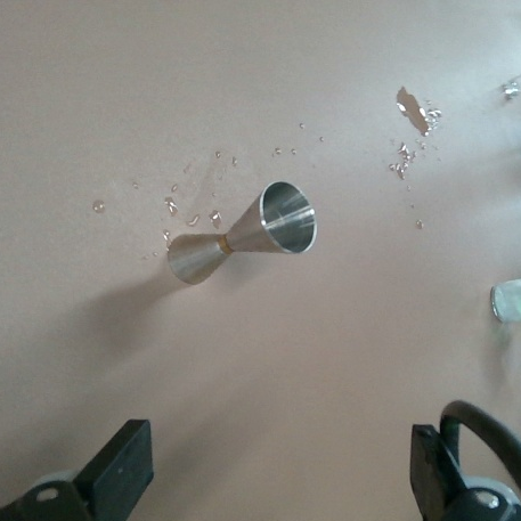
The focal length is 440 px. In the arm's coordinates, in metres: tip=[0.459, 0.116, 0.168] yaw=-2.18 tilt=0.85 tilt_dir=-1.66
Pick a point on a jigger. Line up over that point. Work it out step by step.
Jigger: at (278, 222)
Where the gripper would land: (281, 445)
Gap right in the image: about 0.062 m
Gap up in the image: about 0.132 m
Image right, in the arm's axes = (cos(yaw), sin(yaw)) = (cos(-2.18), sin(-2.18)) = (-0.572, -0.820)
Image up, in the arm's axes = (-sin(yaw), cos(yaw)) = (0.820, -0.572)
Move = gap right * image right + gap up * image up = 0.062 * (-0.572, -0.820) + 0.132 * (0.820, -0.572) = (0.073, -0.126) m
New position = tip + move = (0.459, 0.116) + (0.073, -0.126) = (0.532, -0.010) m
Length of the move = sqrt(0.073^2 + (-0.126)^2) = 0.146 m
Lined up already (within 0.02 m)? 0.146 >= 0.02, so no
